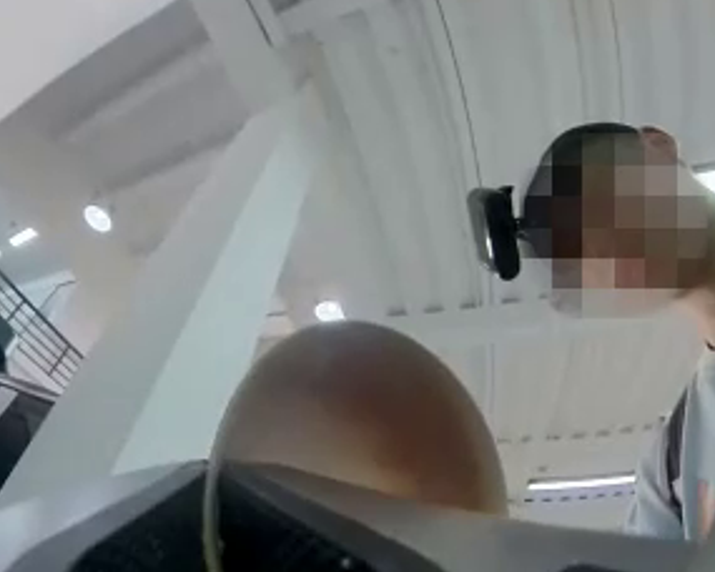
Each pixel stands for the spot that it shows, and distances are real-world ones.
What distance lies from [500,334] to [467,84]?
5.331 ft

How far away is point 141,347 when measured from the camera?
1.856 feet

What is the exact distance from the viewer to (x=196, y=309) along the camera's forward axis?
2.017 ft

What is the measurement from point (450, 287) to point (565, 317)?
792mm

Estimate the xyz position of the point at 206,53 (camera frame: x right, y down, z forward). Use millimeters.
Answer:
(-1101, -1935, 2644)

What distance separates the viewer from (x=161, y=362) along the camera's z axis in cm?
52.4

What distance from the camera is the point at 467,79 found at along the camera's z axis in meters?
1.664

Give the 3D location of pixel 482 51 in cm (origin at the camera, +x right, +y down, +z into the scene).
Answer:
(60.3, -99.2, 157.9)

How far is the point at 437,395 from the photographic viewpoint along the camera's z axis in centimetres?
15.4

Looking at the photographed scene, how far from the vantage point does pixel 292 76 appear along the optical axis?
4.933 feet

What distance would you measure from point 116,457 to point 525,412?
11.300 ft

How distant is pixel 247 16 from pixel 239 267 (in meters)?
1.122

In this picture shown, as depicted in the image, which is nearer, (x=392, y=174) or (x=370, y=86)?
(x=370, y=86)

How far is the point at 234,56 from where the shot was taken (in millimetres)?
1355

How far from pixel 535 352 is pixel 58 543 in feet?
9.952

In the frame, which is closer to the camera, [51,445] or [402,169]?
[51,445]

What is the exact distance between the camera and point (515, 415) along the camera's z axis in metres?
3.287

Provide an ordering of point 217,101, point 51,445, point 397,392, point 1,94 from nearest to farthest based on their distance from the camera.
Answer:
1. point 397,392
2. point 51,445
3. point 1,94
4. point 217,101

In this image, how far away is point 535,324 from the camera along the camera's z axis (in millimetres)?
2572

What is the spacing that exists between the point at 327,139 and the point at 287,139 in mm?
562

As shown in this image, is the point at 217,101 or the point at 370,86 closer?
the point at 370,86

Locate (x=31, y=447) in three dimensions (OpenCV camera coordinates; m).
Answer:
(-0.516, 0.287, 0.445)

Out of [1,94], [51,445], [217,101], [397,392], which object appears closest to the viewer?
[397,392]
